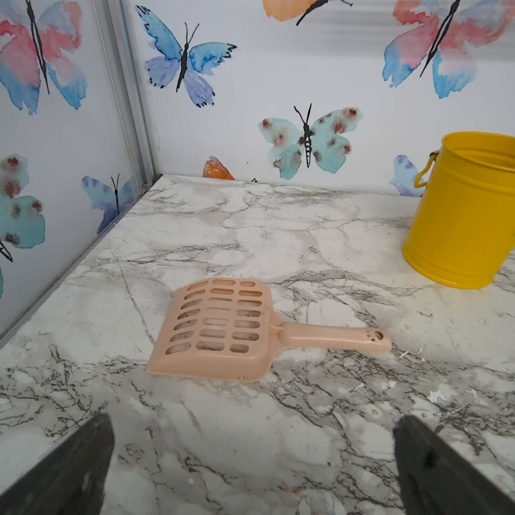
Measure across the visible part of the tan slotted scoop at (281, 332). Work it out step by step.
Physical size ≈ 18.8 cm
Opposite edges: (163, 323), (390, 342)
Apparent size = √((390 - 163)² + (342 - 323)²) = 228 px
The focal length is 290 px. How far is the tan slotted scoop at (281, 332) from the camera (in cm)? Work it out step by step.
Distance from the camera = focal length × physical size / apparent size = 290 × 18.8 / 228 = 23.9 cm
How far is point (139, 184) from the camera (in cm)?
49.4
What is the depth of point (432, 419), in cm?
19.8
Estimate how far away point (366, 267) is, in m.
0.313
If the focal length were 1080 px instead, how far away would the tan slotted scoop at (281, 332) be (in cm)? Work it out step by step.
Distance from the camera = focal length × physical size / apparent size = 1080 × 18.8 / 228 = 89.1 cm
